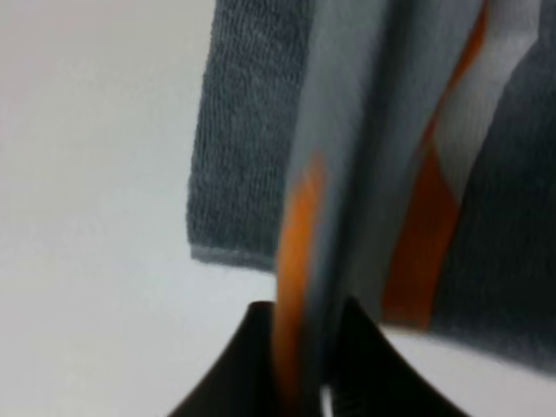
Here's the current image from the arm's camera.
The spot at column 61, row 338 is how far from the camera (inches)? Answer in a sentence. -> Its depth is about 8.5 in.
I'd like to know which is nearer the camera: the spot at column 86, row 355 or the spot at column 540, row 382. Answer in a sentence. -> The nearer one is the spot at column 540, row 382.
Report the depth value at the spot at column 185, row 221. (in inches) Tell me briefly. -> 7.6 in or so.
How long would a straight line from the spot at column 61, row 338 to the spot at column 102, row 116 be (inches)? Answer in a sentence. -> I'd say 3.6 in.
